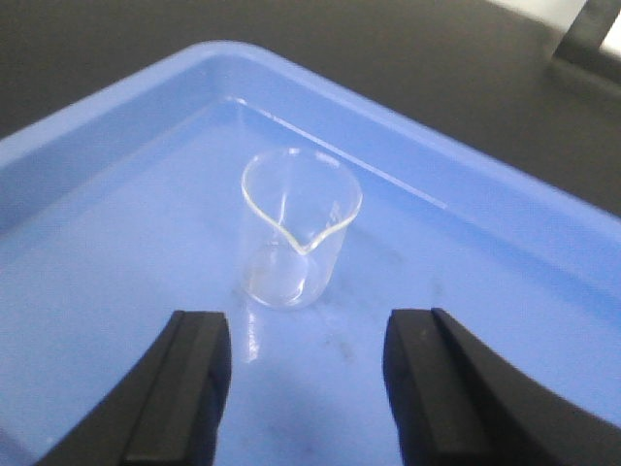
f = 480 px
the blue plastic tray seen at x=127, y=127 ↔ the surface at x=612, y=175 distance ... 336 mm
